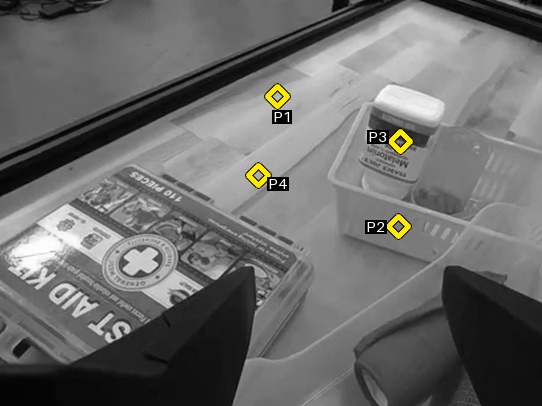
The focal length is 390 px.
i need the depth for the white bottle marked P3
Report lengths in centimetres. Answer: It's 26.6 cm away.
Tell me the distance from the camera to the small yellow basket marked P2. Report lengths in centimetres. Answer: That's 25.2 cm.
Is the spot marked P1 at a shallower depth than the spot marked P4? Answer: No.
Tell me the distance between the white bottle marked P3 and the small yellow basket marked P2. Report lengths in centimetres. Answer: About 6.0 cm apart.
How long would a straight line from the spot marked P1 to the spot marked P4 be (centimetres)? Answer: About 12.9 cm.
